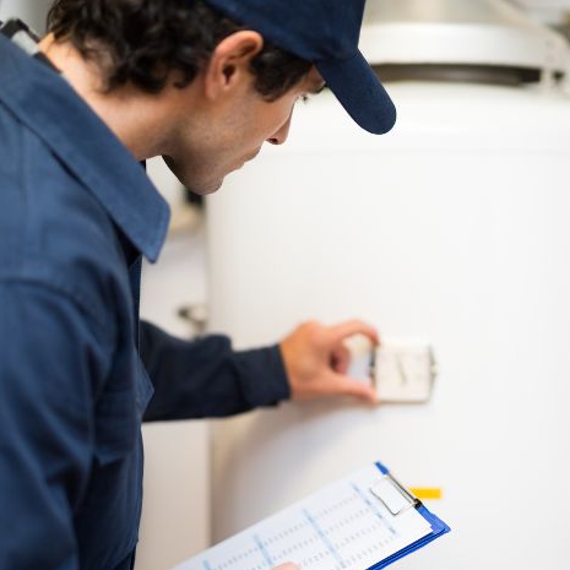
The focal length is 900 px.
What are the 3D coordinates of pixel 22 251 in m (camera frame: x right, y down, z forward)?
(-0.16, -0.02, 0.54)

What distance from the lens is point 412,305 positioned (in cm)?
101

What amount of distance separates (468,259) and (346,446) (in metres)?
0.26

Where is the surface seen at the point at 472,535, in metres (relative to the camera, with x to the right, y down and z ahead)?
(0.21, 0.28, 1.02)

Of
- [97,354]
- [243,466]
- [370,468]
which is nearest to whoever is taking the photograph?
[97,354]

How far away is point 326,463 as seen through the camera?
1063 millimetres

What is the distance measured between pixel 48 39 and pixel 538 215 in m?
0.56

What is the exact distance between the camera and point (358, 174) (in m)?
1.01

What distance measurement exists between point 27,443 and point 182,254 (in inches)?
48.3

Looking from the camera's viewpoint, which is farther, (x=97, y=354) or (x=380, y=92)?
(x=380, y=92)

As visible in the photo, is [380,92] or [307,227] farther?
[307,227]

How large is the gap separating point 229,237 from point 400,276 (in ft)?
0.74

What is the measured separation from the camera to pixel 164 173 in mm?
1699

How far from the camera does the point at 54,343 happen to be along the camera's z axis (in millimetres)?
536

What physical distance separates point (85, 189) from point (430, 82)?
0.62 m

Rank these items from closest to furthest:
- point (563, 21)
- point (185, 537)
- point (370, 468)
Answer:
point (370, 468)
point (563, 21)
point (185, 537)

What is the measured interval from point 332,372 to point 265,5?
501 millimetres

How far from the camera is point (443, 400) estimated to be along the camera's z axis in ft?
3.34

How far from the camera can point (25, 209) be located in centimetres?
56

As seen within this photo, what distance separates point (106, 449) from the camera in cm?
63

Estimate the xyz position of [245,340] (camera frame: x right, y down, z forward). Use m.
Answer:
(-0.05, 0.07, 1.13)

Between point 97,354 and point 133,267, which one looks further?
point 133,267

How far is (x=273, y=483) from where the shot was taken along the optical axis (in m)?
1.10
